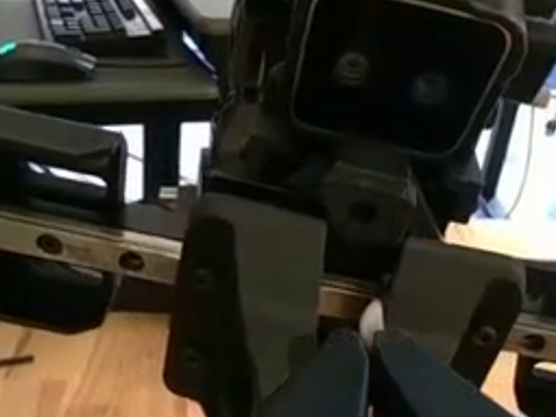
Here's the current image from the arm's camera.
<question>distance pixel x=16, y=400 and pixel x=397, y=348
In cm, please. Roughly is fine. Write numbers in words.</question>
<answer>Forty-six centimetres.</answer>
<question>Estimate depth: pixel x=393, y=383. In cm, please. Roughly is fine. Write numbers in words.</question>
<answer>Eight centimetres.</answer>
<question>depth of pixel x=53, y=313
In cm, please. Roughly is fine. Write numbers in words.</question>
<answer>Nineteen centimetres.</answer>
